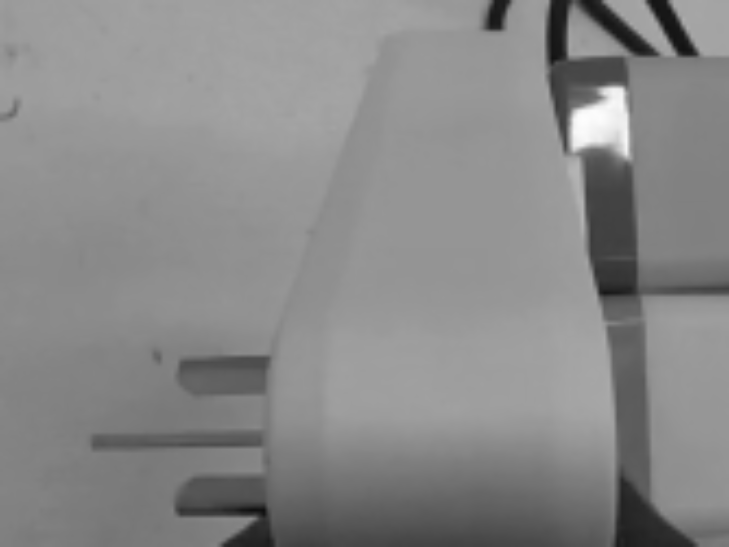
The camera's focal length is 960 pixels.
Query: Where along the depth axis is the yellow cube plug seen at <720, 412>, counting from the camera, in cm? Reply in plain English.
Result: About 14.7 centimetres from the camera.
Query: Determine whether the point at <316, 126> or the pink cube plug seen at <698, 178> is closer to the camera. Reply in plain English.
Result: The pink cube plug seen at <698, 178>, I think.
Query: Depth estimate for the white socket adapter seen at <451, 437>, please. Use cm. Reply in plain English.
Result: Estimated at 8.1 centimetres.
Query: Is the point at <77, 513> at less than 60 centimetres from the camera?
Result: yes
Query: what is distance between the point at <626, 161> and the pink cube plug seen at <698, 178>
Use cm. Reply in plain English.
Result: Straight line: 1.2 centimetres.
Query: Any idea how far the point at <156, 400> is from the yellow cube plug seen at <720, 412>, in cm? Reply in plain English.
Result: Somewhere around 19.8 centimetres.
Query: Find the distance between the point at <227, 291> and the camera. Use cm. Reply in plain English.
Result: I'd say 32.4 centimetres.
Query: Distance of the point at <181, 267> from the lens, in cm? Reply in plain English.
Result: Somewhere near 32.2 centimetres.
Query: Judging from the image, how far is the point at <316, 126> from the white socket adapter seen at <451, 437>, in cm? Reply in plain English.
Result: Around 28.3 centimetres, point to point.
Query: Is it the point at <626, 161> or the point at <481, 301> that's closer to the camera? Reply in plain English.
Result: The point at <481, 301> is closer.
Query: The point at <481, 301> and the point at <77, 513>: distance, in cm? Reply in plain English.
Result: Best guess: 22.8 centimetres.
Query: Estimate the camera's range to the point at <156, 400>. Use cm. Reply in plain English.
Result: It's 30.5 centimetres away.
